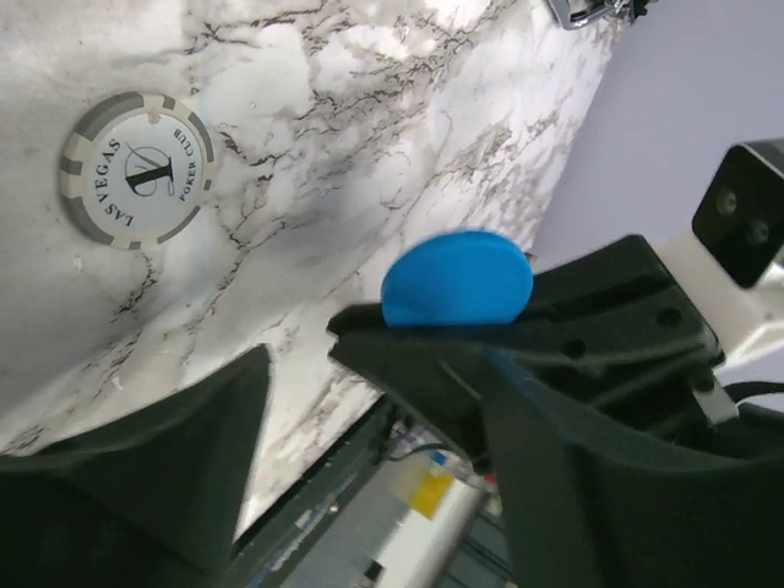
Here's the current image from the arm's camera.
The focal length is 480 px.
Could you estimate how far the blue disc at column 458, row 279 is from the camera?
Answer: 6.0 inches
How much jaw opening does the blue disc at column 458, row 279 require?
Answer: 1.9 inches
